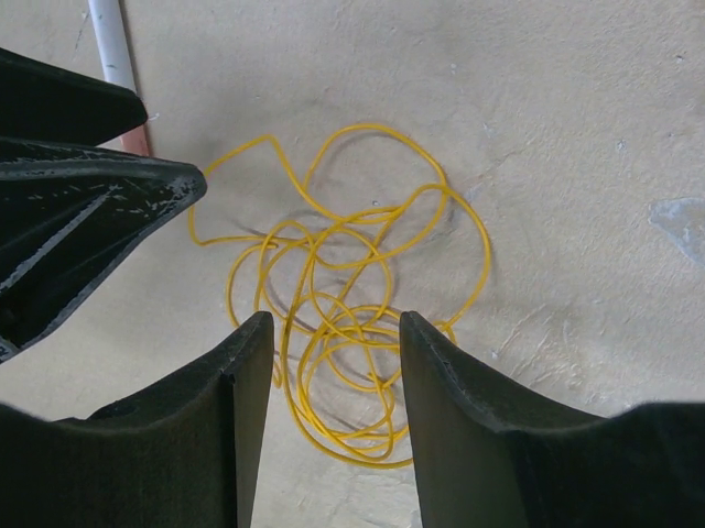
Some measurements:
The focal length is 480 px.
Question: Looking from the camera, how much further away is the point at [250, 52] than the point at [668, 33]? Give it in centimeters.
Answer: around 4.6 centimetres

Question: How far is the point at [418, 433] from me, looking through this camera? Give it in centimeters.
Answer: around 11.2 centimetres

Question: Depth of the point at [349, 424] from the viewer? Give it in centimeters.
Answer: around 22.6 centimetres

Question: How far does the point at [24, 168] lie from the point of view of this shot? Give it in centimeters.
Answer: around 11.7 centimetres

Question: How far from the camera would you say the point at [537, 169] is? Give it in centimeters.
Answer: around 18.3 centimetres

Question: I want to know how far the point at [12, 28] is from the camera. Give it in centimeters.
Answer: around 24.7 centimetres

